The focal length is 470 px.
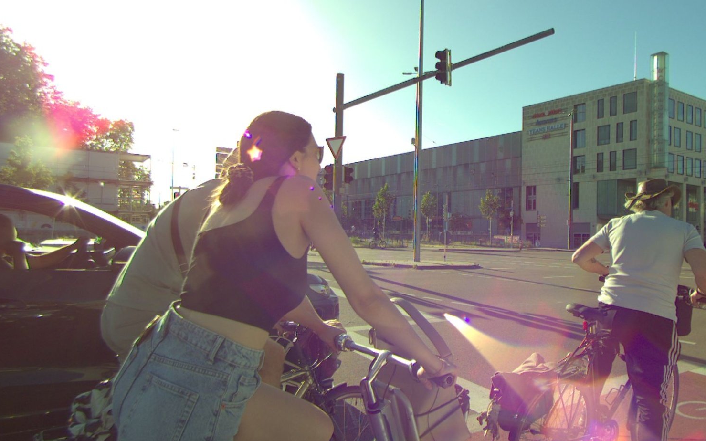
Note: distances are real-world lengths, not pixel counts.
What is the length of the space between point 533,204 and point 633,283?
73097mm

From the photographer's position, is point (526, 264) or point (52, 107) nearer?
point (526, 264)

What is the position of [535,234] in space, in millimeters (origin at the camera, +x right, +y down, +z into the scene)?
(25926, 1943, 66564)

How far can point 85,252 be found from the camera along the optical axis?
419cm

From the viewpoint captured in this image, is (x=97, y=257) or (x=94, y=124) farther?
(x=94, y=124)

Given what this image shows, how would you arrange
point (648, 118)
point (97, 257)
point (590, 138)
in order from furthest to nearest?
point (590, 138)
point (648, 118)
point (97, 257)

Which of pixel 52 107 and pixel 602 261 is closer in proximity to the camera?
pixel 602 261

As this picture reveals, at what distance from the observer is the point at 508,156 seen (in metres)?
75.1

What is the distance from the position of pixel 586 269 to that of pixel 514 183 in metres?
75.3

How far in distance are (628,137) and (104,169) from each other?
201ft

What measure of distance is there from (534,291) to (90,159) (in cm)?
4469

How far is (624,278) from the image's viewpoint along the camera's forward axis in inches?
105

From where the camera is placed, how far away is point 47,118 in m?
48.6

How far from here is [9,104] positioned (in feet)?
161

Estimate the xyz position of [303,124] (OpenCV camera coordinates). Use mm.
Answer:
(-126, -236, 1200)

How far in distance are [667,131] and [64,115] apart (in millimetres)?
74666

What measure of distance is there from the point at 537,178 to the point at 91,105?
64659 millimetres

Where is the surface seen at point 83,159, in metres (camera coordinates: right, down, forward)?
(-25.07, -5.49, 43.76)

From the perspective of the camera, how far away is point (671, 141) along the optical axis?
2499 inches

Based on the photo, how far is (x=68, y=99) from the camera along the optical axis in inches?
2421

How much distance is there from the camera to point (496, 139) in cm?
7694

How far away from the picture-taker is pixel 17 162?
79.7 feet

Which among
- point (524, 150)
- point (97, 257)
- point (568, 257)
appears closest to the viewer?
point (97, 257)
